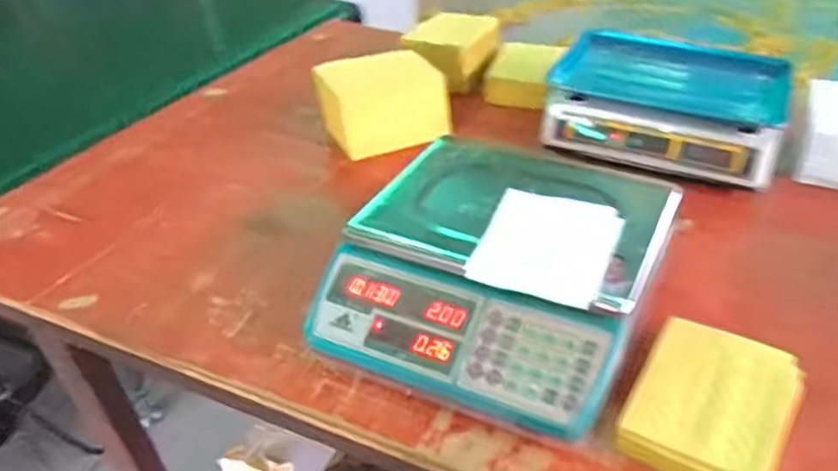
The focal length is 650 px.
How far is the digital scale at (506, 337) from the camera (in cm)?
65.7
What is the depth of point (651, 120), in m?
0.903
